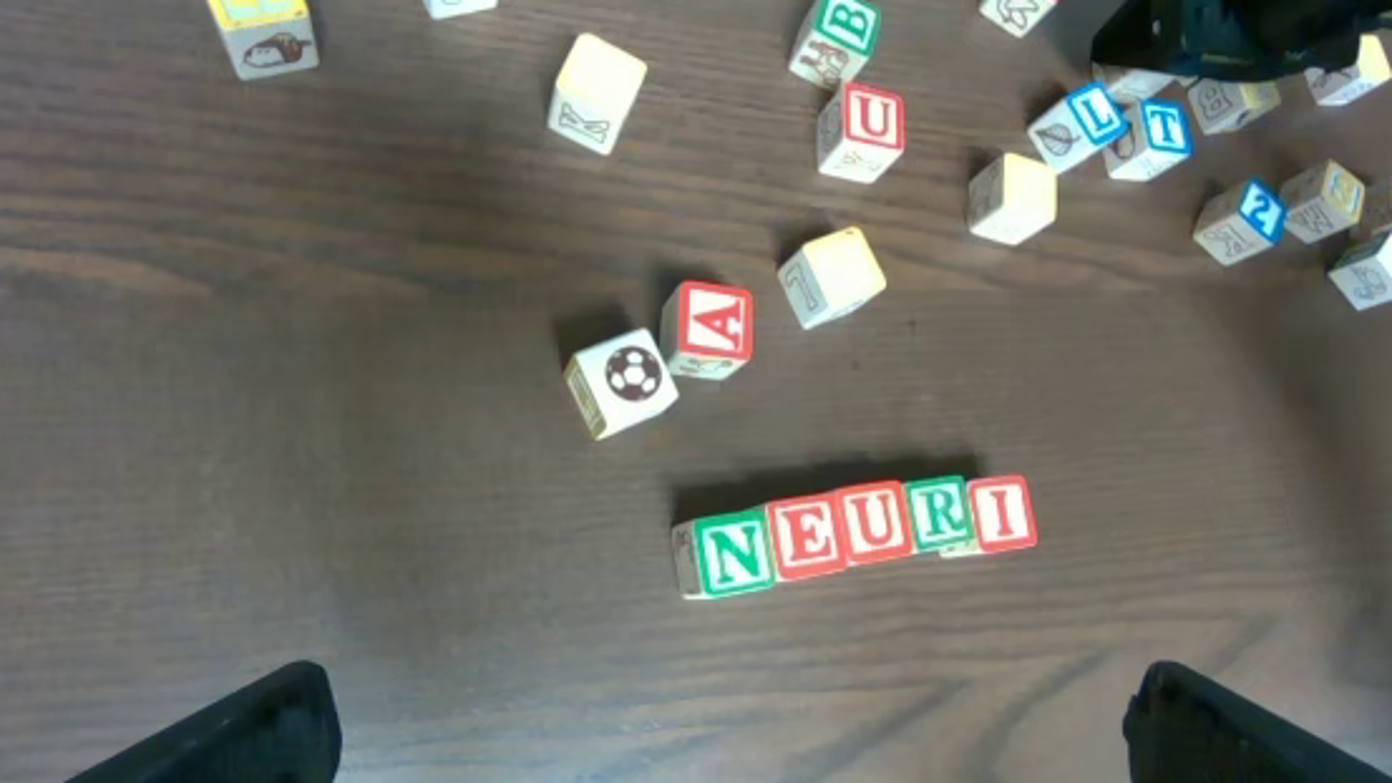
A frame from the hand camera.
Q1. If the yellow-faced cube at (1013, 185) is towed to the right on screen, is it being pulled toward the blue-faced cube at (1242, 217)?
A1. yes

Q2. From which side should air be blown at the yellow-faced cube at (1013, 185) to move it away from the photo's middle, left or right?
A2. left

